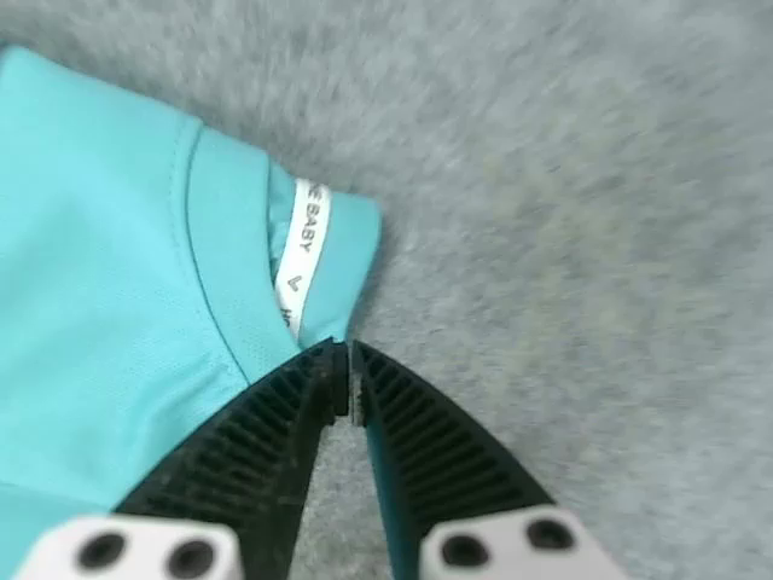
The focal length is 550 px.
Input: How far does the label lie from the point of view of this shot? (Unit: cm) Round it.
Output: 16
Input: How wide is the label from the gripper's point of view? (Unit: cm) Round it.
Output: 1
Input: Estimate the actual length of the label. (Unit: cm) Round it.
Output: 4
